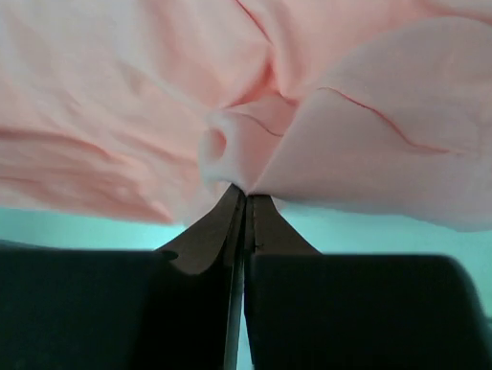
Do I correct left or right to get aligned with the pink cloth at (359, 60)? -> right
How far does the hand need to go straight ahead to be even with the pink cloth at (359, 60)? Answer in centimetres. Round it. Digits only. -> 9
